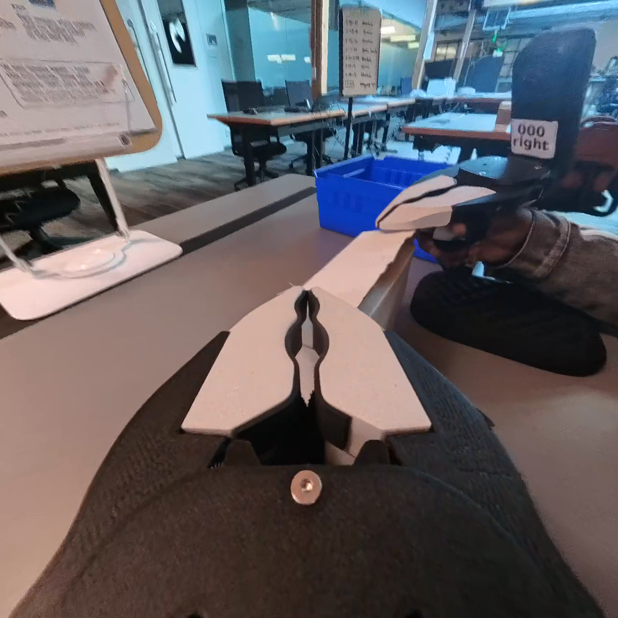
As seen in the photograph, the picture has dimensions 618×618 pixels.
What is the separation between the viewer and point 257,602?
37 millimetres

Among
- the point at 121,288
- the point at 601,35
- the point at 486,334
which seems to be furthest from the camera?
the point at 601,35

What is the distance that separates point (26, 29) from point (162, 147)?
16.210 feet

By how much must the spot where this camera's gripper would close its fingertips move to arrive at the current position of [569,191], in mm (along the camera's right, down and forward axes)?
(1532, -679, 1383)

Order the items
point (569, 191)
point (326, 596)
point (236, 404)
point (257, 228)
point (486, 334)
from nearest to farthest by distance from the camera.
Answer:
point (326, 596) < point (236, 404) < point (486, 334) < point (257, 228) < point (569, 191)

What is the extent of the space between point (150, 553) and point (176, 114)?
5585mm

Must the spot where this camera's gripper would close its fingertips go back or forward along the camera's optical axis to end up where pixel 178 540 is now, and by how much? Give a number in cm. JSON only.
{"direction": "back", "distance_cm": 10.1}

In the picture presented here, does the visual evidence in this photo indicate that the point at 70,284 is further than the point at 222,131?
No

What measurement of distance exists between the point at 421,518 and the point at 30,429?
12.00 inches

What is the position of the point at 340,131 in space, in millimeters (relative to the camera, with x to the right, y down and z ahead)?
(507, -2895, 4228)

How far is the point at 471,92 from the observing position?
477.4cm

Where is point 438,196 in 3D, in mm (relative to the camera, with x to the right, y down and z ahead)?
(110, -96, 221)

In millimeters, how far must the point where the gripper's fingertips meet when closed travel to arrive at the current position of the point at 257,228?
424

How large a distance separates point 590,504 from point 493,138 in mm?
1732

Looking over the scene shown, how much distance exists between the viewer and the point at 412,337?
0.290 meters

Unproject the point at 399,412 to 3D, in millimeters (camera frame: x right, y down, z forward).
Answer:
(23, 27, 67)

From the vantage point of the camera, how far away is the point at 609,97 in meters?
3.753

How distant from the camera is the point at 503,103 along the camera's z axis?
123.5 centimetres

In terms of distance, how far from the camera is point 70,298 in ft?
1.115

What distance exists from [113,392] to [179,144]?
538.2 centimetres

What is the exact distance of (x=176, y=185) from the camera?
3.318 m

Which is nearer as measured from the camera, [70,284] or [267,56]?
[70,284]

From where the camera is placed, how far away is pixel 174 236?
499 mm

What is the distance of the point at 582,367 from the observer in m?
0.244

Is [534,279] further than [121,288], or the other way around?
[121,288]

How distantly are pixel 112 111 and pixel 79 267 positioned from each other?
220mm

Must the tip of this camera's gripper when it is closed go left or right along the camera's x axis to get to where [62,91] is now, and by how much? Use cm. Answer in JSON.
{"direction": "left", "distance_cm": 28.8}
